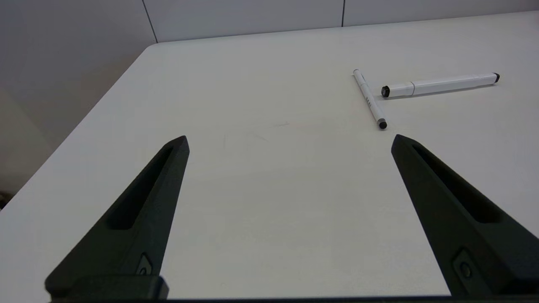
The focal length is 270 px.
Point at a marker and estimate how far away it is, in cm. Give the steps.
Pixel: (427, 86)
Endpoints: (381, 92), (499, 78)
Size in the image = sqrt((499 - 381)^2 + (92 - 78)^2) = 119 px
Real size ≈ 15.5 cm
Depth = focal length * real size / size in the image = 270 * 15.5 / 119 = 35.2 cm
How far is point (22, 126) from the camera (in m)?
0.726
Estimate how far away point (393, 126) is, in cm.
30.6
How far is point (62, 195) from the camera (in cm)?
26.3
